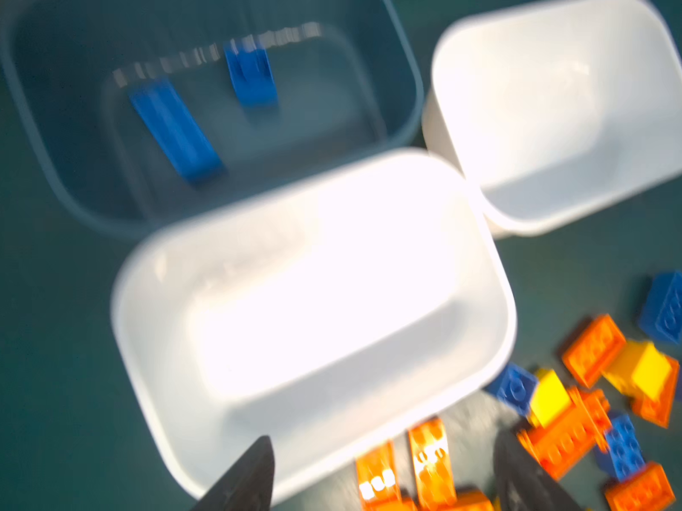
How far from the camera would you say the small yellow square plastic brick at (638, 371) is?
about 10.7 inches
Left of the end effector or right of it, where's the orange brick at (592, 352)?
right
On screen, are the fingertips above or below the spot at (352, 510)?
above
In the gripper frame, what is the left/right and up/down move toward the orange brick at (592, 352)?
8.5 inches right and 4.1 inches down
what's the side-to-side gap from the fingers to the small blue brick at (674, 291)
12.2 inches right
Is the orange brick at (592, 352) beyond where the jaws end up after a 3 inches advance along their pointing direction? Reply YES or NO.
YES
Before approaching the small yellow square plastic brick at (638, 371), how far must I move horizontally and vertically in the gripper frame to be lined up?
9.8 inches right and 4.3 inches down
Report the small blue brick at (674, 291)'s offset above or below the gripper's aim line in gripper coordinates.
2.3 inches down
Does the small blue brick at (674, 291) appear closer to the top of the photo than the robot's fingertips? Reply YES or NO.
YES
